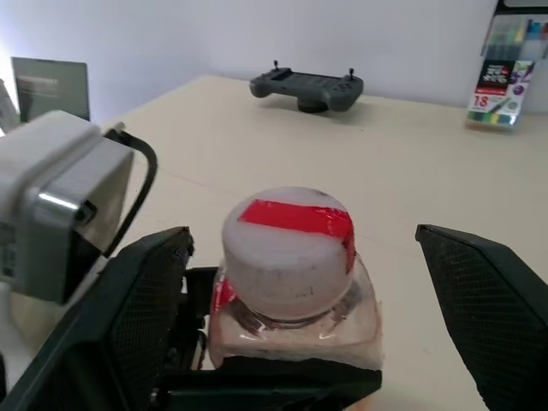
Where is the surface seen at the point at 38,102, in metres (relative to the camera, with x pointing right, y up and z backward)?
(-0.703, 0.308, -1.005)

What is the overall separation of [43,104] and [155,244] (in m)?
1.168

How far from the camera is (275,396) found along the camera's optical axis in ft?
0.321

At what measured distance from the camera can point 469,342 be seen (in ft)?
0.248

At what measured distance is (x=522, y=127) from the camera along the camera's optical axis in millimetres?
517

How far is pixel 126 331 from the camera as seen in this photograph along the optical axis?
2.40 inches

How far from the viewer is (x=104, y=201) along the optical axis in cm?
10.8

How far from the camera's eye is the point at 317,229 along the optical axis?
3.23 inches

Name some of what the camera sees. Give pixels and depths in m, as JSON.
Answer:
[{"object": "white cap", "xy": [288, 248], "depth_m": 0.080}]

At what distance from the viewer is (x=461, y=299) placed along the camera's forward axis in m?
0.080

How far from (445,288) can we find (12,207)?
4.53 inches

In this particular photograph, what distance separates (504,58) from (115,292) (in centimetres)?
60.1

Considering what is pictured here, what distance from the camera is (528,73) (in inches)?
18.51

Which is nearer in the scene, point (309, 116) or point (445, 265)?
point (445, 265)

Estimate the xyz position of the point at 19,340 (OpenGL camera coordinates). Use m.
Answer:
(-0.081, -0.044, -0.107)

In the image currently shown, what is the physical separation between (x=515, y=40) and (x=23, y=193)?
61.3 cm

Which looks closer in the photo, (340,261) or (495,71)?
(340,261)
